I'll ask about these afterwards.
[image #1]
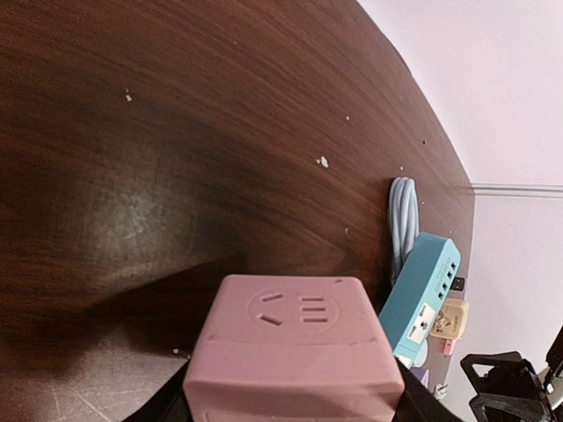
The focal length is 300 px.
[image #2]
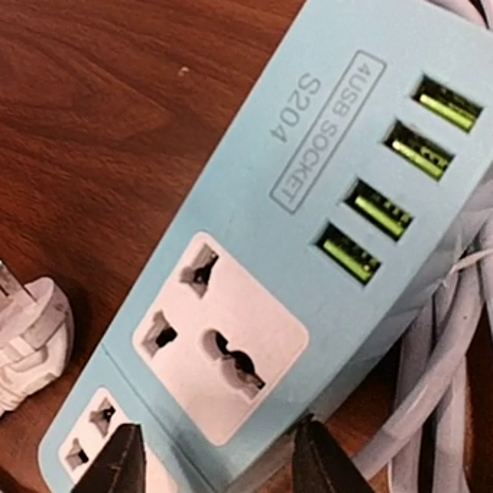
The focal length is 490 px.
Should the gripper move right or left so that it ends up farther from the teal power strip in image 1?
left
